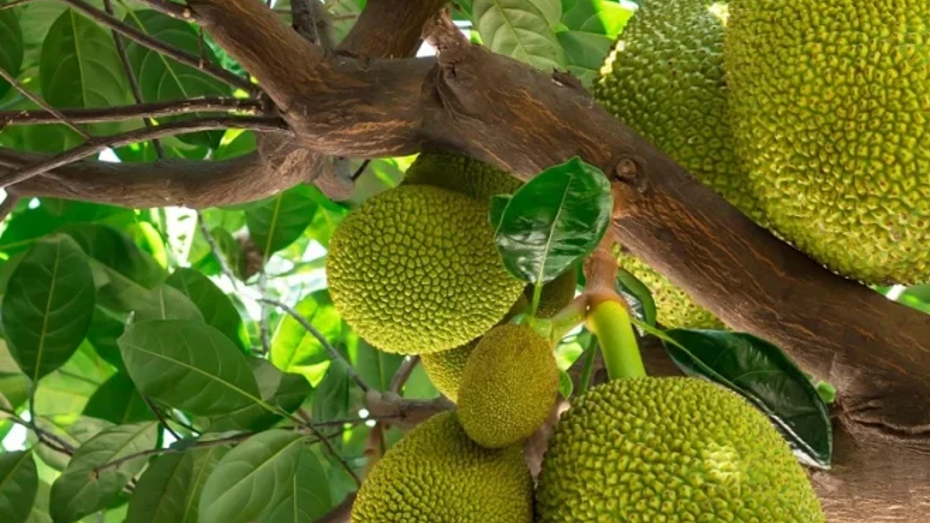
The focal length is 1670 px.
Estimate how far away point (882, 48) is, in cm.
134.0
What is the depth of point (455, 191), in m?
1.57
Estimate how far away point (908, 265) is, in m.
1.40
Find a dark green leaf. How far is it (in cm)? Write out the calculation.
Location: (761, 385)
Endpoints: (673, 330), (830, 437)
Apparent span = sqrt((830 - 673)^2 + (437 - 330)^2) = 190 px
Physical span ≈ 16.3 cm
Depth = focal length * physical span / apparent span = 1670 * 16.3 / 190 = 143.3 cm
